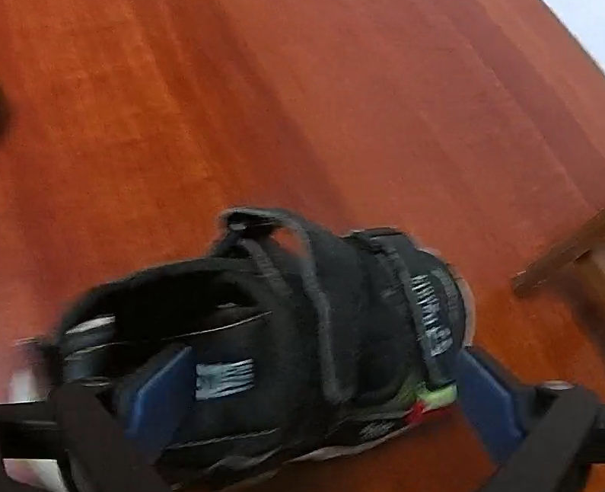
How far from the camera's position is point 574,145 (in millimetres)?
400

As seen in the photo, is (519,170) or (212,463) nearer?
(212,463)

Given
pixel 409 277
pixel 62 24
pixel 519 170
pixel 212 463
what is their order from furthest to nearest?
pixel 519 170, pixel 62 24, pixel 409 277, pixel 212 463

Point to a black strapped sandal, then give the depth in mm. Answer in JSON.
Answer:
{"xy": [313, 318], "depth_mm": 156}

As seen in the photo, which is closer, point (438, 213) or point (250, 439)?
point (250, 439)

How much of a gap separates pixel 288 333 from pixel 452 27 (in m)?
0.354

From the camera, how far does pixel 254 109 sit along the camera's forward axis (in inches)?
12.20

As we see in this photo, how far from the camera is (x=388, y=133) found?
33.6 centimetres

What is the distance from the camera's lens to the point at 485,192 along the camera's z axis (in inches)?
13.40

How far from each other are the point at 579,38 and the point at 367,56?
278 mm

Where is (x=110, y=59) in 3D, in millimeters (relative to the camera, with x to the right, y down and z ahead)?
(-109, -103, 294)

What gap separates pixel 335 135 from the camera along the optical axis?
32.0 cm

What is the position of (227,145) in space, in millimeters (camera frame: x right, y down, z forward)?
(-39, -52, 293)

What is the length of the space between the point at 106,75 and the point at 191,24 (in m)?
0.069

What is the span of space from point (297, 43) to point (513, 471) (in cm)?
32.5

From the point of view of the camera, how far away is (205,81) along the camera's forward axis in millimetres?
308

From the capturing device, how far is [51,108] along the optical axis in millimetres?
266

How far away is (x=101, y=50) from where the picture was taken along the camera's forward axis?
11.58 inches
